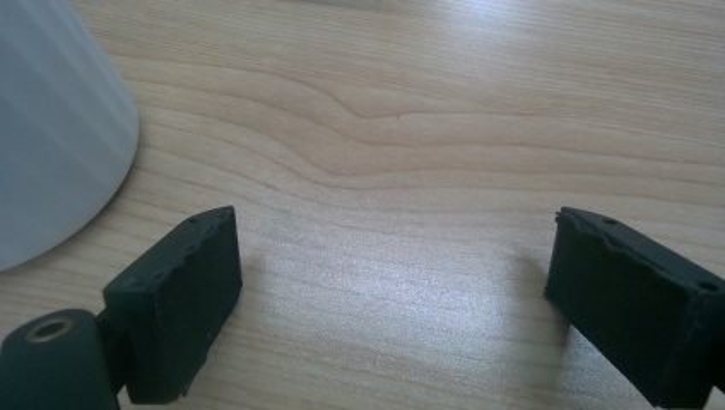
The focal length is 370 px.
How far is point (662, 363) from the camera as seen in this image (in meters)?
0.061

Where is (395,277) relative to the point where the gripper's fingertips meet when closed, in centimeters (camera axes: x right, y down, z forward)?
(0.1, 1.4, -1.0)

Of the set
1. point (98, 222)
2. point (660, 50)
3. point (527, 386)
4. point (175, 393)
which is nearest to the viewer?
point (175, 393)

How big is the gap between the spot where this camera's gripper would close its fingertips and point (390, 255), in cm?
1.0

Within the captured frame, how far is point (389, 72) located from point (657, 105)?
0.097 m

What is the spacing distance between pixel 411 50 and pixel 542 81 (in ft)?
0.166

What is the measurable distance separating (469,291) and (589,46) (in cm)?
11.4

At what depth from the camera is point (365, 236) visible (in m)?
0.108

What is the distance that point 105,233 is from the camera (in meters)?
0.109

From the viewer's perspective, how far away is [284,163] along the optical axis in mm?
120

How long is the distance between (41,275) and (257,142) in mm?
71

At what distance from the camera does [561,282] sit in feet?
0.275

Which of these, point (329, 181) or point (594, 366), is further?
point (329, 181)

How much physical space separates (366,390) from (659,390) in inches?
2.27

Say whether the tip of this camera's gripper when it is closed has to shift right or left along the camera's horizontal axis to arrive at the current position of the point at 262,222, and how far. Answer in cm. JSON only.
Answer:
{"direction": "left", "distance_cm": 3.8}

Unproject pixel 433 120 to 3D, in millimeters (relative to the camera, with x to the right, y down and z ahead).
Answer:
(25, -29, 128)

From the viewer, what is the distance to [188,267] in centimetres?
6.6

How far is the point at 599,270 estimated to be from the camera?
0.073m

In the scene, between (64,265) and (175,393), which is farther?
(64,265)

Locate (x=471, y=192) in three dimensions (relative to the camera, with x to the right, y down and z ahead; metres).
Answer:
(0.034, -0.004, 0.115)

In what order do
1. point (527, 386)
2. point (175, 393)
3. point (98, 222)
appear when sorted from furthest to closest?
point (98, 222) > point (527, 386) > point (175, 393)

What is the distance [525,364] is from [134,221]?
116 mm

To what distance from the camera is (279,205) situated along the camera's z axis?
0.113 metres

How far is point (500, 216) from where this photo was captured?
11.2cm

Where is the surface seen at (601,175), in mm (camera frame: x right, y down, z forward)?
(77, -9, 118)

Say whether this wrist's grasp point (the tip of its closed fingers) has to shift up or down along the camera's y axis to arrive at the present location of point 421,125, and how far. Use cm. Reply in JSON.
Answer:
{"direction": "up", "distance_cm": 3.4}

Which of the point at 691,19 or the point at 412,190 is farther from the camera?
the point at 691,19
